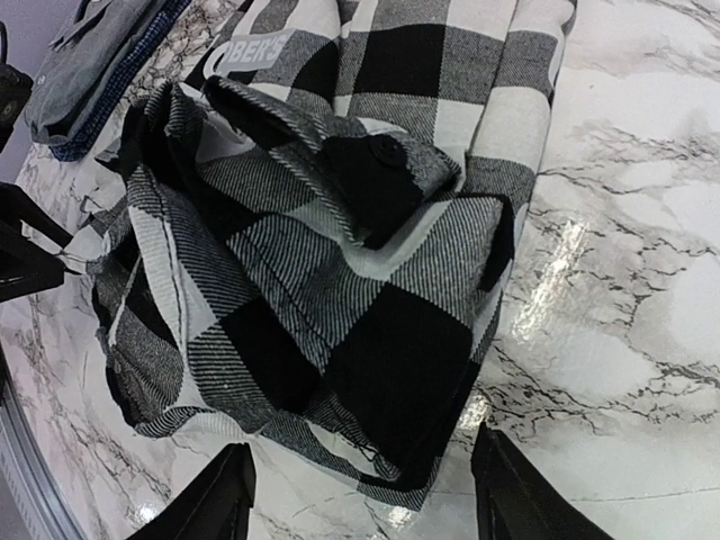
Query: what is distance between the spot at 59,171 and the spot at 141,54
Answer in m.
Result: Approximately 0.159m.
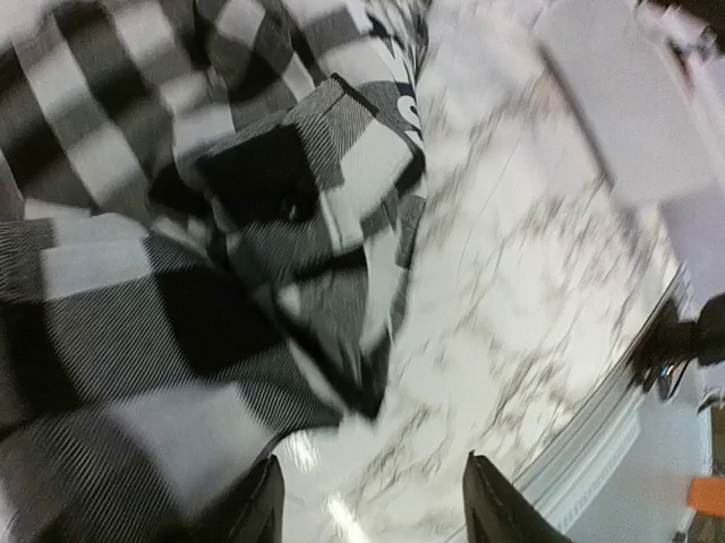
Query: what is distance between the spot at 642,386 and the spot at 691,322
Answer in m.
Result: Approximately 0.121m.
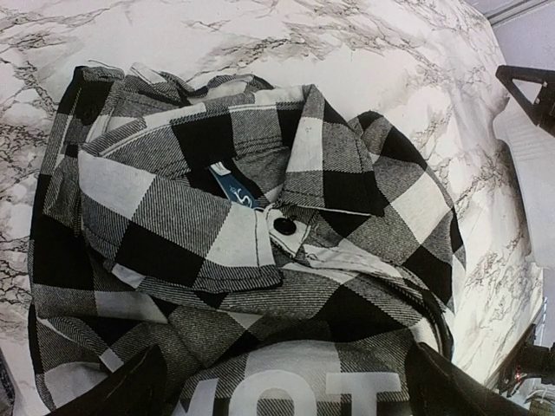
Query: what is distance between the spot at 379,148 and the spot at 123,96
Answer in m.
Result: Approximately 0.170m.
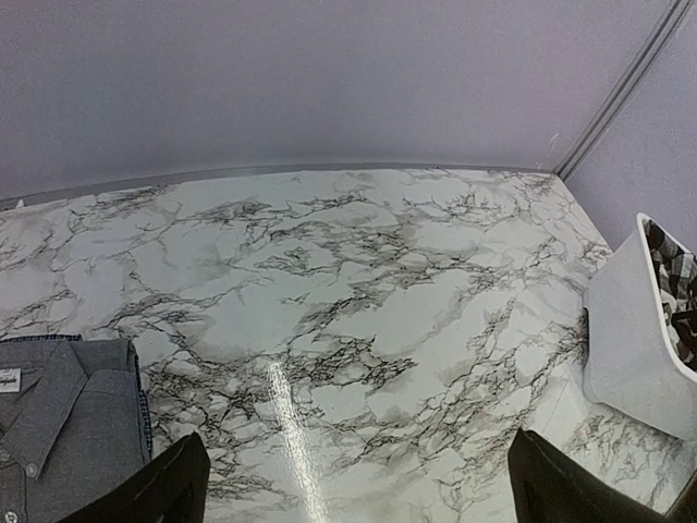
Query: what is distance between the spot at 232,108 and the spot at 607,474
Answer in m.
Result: Approximately 0.710m.
